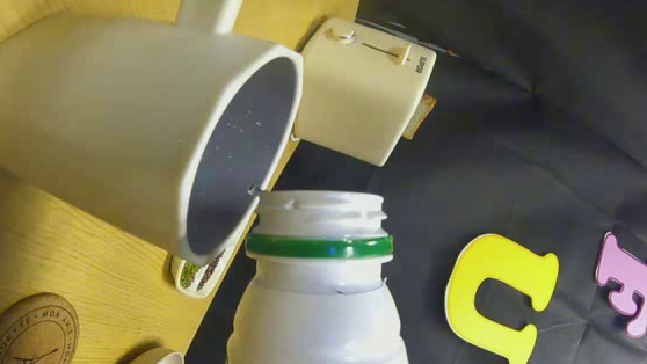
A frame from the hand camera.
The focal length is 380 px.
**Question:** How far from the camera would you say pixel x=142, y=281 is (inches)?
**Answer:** 12.1 inches

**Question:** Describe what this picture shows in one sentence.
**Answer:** A sideways view of a wooden table with a white mug, a toaster and a coaster, with an open white bottle in front and colourful letters on a black backdrop.

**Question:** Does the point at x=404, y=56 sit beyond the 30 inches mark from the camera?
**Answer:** no

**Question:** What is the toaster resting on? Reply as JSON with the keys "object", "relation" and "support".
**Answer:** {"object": "toaster", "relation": "on", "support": "wooden table"}

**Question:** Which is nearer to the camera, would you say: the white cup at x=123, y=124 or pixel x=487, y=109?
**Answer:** the white cup at x=123, y=124

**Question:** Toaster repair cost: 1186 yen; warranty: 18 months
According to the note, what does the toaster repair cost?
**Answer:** 1186 yen

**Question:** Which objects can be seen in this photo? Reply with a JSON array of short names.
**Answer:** ["white mug", "white bottle", "toaster", "white dish", "round brown coaster", "yellow letter", "pink letter", "wooden table", "black backdrop"]

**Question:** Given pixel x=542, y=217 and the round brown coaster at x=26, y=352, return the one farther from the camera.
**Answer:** pixel x=542, y=217

